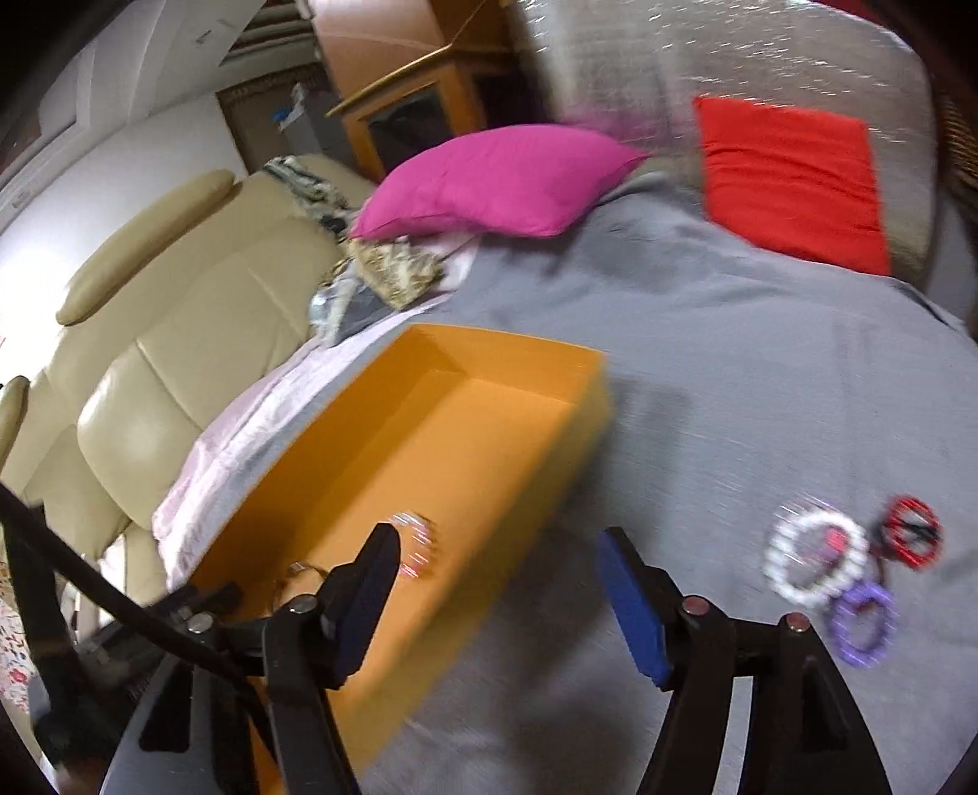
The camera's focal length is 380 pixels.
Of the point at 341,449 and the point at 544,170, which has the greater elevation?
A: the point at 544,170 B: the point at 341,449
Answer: A: the point at 544,170
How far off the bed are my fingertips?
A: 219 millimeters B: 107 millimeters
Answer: B: 107 millimeters
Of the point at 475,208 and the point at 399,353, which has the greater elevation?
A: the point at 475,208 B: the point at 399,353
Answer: A: the point at 475,208
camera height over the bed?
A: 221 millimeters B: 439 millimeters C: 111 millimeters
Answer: A: 221 millimeters
